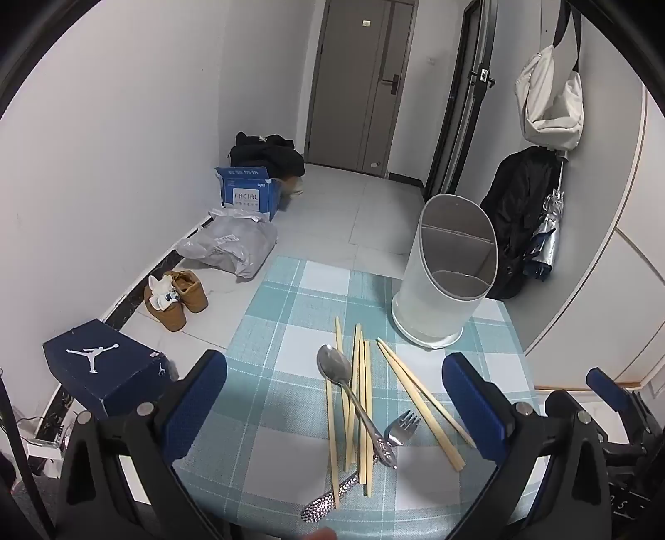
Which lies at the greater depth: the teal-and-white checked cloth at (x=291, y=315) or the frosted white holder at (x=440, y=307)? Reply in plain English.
Of the teal-and-white checked cloth at (x=291, y=315) and the frosted white holder at (x=440, y=307), the more distant from the viewpoint is the teal-and-white checked cloth.
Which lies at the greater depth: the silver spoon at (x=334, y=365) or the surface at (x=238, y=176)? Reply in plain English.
Of the silver spoon at (x=334, y=365) and the surface at (x=238, y=176), the more distant from the viewpoint is the surface at (x=238, y=176).
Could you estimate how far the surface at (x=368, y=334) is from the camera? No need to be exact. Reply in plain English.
The camera sees the surface at (x=368, y=334) at a depth of 33 cm.
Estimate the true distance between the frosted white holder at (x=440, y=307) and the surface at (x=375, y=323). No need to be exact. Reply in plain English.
As the crow flies, the frosted white holder at (x=440, y=307) to the surface at (x=375, y=323) is 10 cm.
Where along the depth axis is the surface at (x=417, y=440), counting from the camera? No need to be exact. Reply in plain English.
From where the picture was taken, the surface at (x=417, y=440) is about 23 cm away.
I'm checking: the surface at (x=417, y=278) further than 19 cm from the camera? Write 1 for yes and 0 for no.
1
